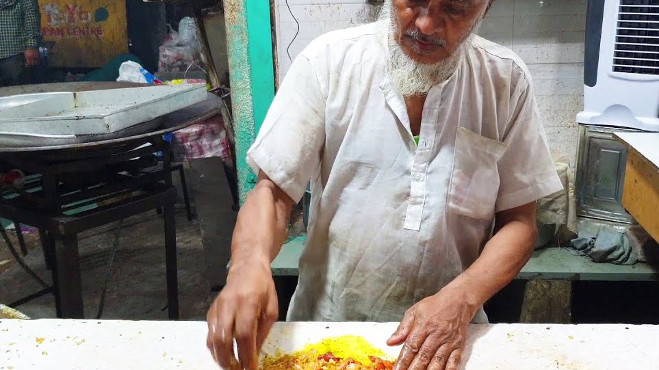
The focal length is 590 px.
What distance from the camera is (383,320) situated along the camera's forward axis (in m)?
1.81

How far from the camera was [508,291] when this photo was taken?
2959 mm

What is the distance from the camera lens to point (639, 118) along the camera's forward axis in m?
3.29

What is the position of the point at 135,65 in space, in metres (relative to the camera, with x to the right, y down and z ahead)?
(-1.84, -1.14, 5.62)

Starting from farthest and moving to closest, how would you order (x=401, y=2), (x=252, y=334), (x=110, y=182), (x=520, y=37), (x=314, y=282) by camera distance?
(x=520, y=37) > (x=110, y=182) > (x=314, y=282) > (x=401, y=2) > (x=252, y=334)

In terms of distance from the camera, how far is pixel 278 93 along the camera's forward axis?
170 cm

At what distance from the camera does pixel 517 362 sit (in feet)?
4.54

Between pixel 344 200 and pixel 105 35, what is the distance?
5.19 m

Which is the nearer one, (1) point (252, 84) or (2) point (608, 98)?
(2) point (608, 98)

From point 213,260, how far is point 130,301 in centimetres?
66

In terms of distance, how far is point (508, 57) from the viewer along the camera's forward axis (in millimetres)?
1728

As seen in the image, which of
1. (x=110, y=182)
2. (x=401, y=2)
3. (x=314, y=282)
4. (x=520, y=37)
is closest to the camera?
(x=401, y=2)

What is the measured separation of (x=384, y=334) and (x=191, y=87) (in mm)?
2121

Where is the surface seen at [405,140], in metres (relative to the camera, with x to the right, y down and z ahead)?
(0.22, -0.13, 1.68)

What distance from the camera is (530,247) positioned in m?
1.75

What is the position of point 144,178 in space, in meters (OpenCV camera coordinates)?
(-0.98, -0.04, 3.16)

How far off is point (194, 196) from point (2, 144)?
10.6 feet

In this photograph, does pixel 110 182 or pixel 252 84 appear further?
pixel 252 84

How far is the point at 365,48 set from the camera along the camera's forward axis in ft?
5.61

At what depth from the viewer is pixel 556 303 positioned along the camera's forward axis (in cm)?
330

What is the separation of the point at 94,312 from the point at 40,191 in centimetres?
140

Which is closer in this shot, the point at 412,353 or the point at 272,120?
the point at 412,353

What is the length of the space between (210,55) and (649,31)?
3.41 meters
